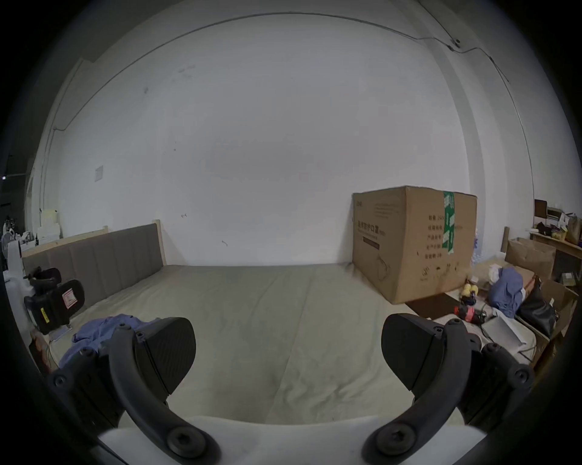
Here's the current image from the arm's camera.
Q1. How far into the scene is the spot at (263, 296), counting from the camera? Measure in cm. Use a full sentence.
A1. Along the camera's viewing axis, the spot at (263, 296) is 76.0 centimeters out.

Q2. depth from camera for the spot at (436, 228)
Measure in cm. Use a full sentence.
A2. In camera coordinates, the spot at (436, 228) has a depth of 55.2 centimeters.

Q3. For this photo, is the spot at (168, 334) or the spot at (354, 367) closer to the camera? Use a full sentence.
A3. Of the two, the spot at (168, 334) and the spot at (354, 367), the one nearest the camera is the spot at (168, 334).

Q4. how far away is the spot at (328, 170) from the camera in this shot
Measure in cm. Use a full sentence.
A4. The range from the camera to the spot at (328, 170) is 110.9 centimeters.

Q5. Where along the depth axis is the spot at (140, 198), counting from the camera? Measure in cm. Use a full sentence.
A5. The spot at (140, 198) appears at a camera distance of 111.0 centimeters.

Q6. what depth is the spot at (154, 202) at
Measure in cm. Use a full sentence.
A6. In camera coordinates, the spot at (154, 202) has a depth of 112.2 centimeters.

